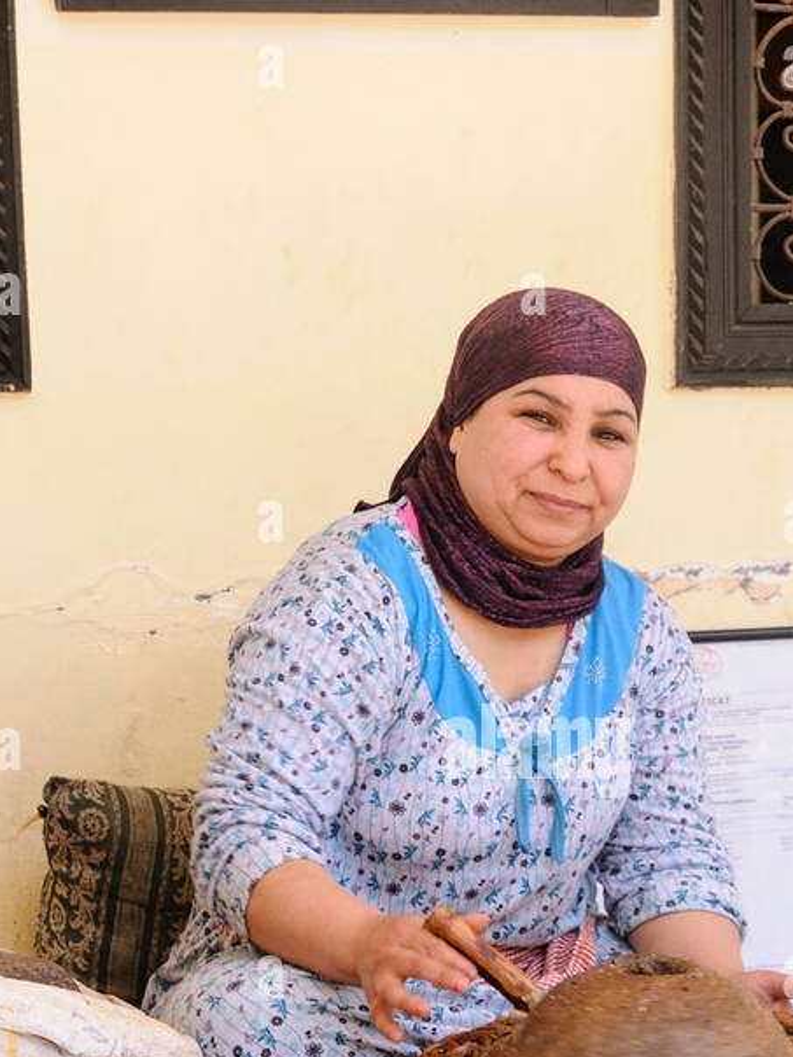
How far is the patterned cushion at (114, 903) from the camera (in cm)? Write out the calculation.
Edge pixels: (124, 785), (126, 1001)
True size ≈ 37.1 cm
Size in pixels = √((126 - 124)² + (1001 - 785)²) = 216 px
Focal length ≈ 2210 px
Distance = focal length · true size / size in pixels = 2210 · 37.1 / 216 = 379.6 cm
